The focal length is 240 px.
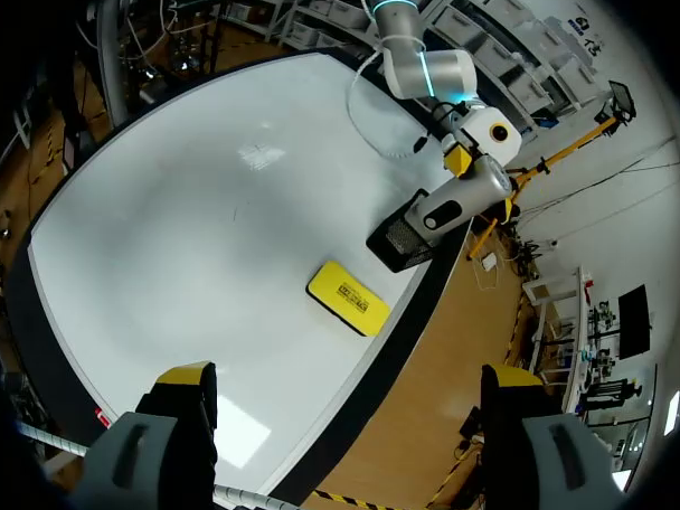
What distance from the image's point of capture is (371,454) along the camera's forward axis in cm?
92.8

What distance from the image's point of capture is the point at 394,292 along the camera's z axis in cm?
35.2

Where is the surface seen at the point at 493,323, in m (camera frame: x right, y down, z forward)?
(1.247, 0.548, 1.562)

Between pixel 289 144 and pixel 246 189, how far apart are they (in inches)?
4.60

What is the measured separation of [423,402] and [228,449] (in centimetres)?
130.9

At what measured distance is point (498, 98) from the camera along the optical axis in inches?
52.63

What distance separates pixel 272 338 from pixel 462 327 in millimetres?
1534

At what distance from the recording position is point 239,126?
0.340 metres

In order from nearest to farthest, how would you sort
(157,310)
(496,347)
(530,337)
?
(157,310), (496,347), (530,337)

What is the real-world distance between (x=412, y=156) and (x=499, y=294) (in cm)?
180.8

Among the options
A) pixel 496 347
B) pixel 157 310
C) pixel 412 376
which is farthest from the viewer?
pixel 496 347

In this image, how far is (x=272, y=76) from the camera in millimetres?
411

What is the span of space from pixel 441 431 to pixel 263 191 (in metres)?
1.659

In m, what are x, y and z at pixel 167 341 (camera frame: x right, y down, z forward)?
(-0.208, 0.100, 0.212)

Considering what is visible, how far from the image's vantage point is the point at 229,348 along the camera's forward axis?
0.793ft

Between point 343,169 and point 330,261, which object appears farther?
point 343,169

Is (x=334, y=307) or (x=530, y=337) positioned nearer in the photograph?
(x=334, y=307)

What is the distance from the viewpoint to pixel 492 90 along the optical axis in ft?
4.292

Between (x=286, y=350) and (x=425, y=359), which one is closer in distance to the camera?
(x=286, y=350)

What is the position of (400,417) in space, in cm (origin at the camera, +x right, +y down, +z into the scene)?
(33.6, 91.1, 106.3)

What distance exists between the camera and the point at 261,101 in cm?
37.6

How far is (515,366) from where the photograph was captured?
1533mm

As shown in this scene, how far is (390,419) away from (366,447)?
0.213m
